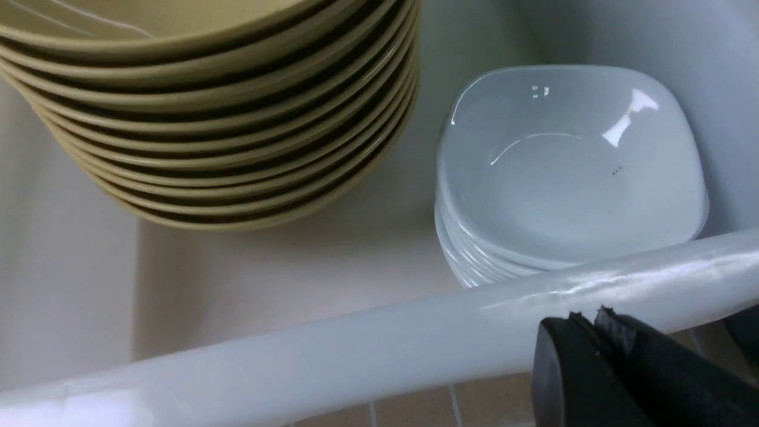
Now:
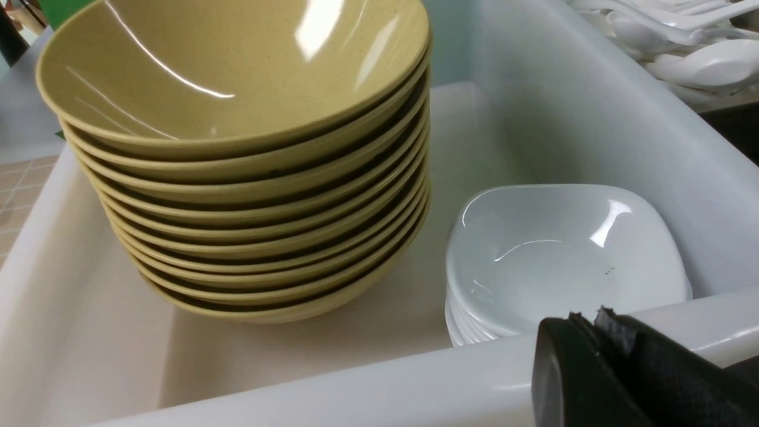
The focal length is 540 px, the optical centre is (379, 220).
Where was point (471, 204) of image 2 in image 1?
[466, 92]
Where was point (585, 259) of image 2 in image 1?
[594, 160]
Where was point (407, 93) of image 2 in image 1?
out of view
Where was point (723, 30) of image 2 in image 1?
out of view
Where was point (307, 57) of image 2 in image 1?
out of view
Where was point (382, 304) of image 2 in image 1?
[368, 200]
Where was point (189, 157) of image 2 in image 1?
[121, 60]
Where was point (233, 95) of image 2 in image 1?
out of view
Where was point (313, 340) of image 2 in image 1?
[295, 239]
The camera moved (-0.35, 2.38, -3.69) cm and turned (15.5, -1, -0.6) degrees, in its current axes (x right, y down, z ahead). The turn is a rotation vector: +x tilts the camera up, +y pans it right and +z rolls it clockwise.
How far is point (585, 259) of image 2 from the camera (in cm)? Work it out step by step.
Match in image 1: (594, 160)
Lens distortion: small
Without the rotation = (594, 160) rotated by (-15.5, 1, 0.6) degrees = (607, 310)
Disparity in y = 310 − 259 = 51 px
Pixels from centre = 310 − 220 = 90 px
Depth = (focal length × move down − pixels from centre × move ahead) / disparity = (540 × 2.38 − 90 × (-3.69)) / 51 = (1285.2 − (-332.1)) / 51 = 1617.3 / 51 = 31.7 cm
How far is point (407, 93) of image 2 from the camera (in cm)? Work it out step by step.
Match in image 1: out of view, so can't triangulate
Depth ≈ 27.4 cm
